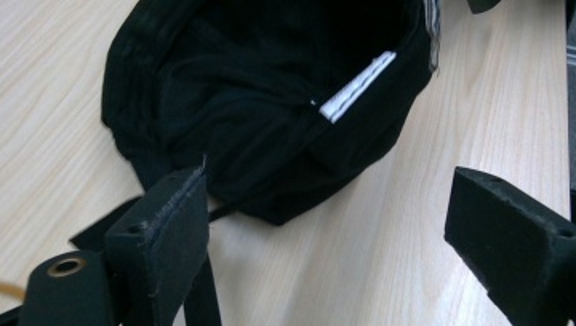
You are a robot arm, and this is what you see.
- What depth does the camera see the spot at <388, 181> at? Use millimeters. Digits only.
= 217
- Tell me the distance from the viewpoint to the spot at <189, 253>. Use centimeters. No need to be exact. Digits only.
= 9
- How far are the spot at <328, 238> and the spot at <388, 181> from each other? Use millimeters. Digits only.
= 53
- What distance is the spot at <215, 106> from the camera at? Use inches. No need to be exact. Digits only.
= 10
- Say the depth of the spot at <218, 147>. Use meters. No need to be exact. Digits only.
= 0.23
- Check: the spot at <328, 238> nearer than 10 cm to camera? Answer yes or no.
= No
